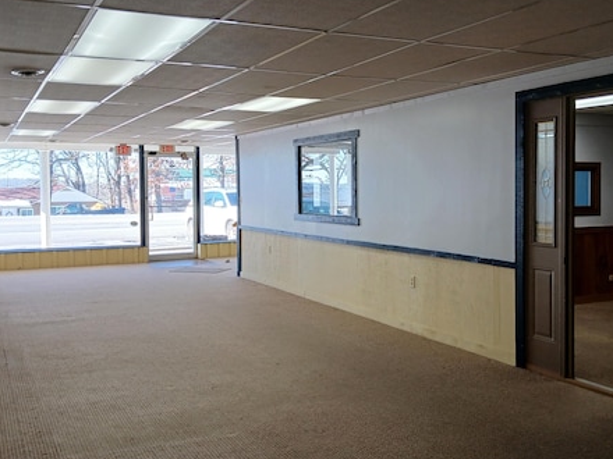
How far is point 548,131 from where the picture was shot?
16.9 ft

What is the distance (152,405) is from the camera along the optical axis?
4.58 metres

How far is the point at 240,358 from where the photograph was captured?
19.0 feet

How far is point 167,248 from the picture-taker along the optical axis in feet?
45.7

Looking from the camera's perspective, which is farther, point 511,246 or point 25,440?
point 511,246

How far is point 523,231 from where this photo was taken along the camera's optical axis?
5.32m

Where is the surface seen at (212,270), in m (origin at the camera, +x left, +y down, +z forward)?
(1.65, 0.72, 11.95)

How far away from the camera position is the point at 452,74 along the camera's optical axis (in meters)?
5.20

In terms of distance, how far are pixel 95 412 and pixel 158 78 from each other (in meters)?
2.50

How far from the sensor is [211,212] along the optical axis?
14.4 m

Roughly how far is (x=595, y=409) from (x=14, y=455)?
11.6 ft

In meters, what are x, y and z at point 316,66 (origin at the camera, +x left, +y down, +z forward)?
(-0.07, -1.16, 4.79)

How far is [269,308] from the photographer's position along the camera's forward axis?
818 centimetres

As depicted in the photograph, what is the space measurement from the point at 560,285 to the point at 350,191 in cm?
324

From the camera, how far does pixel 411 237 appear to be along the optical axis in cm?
674

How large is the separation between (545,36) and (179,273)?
8.64m

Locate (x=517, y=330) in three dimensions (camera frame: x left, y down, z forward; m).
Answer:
(-1.71, 0.82, 5.45)

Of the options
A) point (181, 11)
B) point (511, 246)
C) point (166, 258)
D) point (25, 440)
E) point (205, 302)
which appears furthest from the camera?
point (166, 258)

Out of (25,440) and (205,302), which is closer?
(25,440)

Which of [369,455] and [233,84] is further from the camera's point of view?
[233,84]

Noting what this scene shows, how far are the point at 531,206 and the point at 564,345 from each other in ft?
3.59

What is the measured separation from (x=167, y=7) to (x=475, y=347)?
13.2 ft

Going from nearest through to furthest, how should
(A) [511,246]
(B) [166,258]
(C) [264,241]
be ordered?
1. (A) [511,246]
2. (C) [264,241]
3. (B) [166,258]
